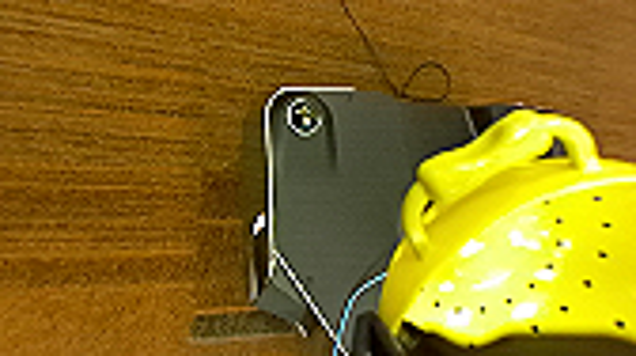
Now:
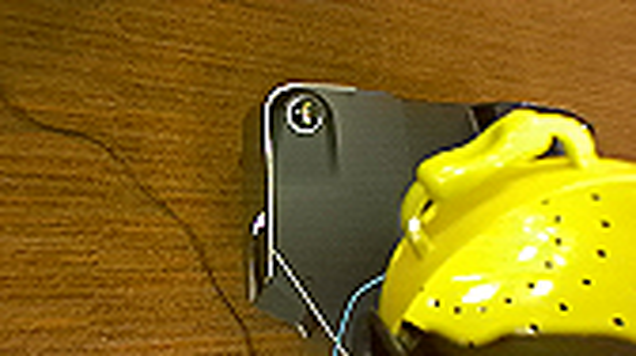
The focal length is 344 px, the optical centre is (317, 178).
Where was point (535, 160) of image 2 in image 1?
on the gripper
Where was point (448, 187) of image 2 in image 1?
moved
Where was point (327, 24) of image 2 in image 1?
out of view
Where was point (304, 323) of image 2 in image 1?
on the gripper
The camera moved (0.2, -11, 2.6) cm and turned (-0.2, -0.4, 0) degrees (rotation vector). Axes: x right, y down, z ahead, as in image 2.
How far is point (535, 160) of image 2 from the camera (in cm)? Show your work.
In image 1: it moves with the camera, so can't triangulate
Depth by eye ≈ 15.6 cm
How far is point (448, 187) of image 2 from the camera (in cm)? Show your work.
In image 1: it moved, so can't triangulate
Depth by eye ≈ 15.6 cm
